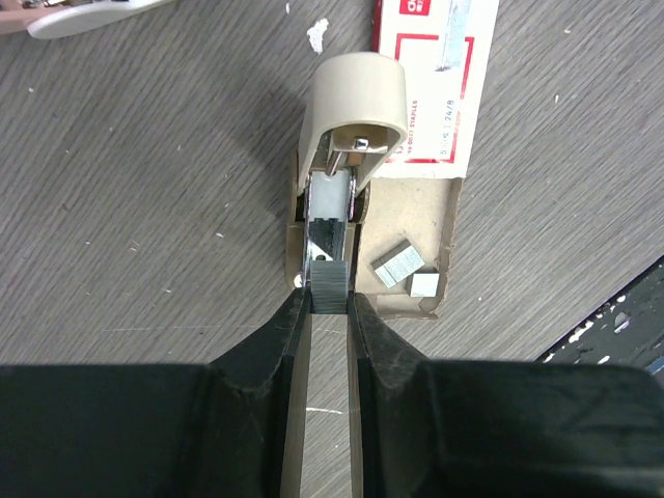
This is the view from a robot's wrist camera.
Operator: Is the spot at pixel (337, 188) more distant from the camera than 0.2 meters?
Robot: Nope.
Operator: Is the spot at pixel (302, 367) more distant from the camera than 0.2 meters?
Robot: Nope.
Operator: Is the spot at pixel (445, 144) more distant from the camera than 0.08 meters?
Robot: Yep.
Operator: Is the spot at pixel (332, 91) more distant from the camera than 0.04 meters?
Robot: Yep.
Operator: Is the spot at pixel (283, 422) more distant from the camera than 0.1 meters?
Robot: Nope.
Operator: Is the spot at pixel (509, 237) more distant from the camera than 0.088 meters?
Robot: Yep.
